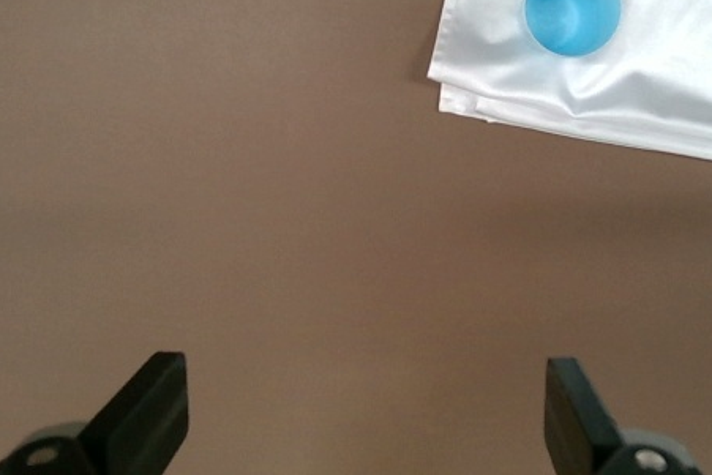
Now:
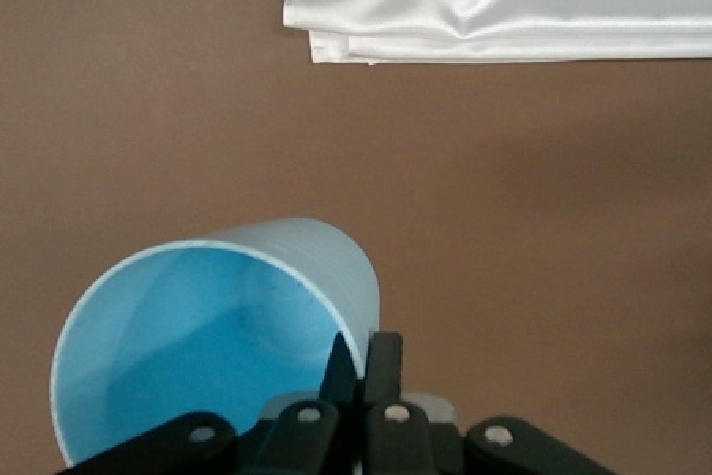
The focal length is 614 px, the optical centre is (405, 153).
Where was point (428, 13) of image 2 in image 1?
[549, 90]
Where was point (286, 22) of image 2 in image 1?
[430, 74]
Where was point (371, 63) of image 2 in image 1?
[489, 121]
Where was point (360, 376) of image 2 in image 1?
on the gripper
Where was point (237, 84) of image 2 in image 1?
[368, 116]
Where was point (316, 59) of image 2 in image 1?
[442, 108]
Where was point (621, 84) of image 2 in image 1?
[694, 178]
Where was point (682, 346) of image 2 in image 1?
[702, 410]
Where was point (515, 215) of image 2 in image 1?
[583, 272]
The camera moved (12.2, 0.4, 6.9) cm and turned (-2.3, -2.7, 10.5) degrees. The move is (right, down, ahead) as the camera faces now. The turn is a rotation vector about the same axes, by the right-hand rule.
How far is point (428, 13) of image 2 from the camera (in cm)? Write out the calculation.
Match in image 1: (549, 90)
Lens distortion: small
Without the rotation = (549, 90) rotated by (2.3, 2.7, -10.5) degrees = (564, 36)
Parallax in x = 564 − 428 = 136 px
Pixels from centre = 564 − 405 = 159 px
Depth = (focal length × move right − pixels from centre × move ahead) ÷ parallax = (614 × 12.2 − 159 × 6.9) ÷ 136 = (7490.8 − 1097.1) ÷ 136 = 6393.7 ÷ 136 = 47.0 cm
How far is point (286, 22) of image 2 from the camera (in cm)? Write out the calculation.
Match in image 1: (430, 74)
Lens distortion: small
Without the rotation = (430, 74) rotated by (2.3, 2.7, -10.5) degrees = (442, 43)
Parallax in x = 442 − 286 = 156 px
Pixels from centre = 442 − 405 = 37 px
Depth = (focal length × move right − pixels from centre × move ahead) ÷ parallax = (614 × 12.2 − 37 × 6.9) ÷ 156 = (7490.8 − 255.3) ÷ 156 = 7235.5 ÷ 156 = 46.4 cm
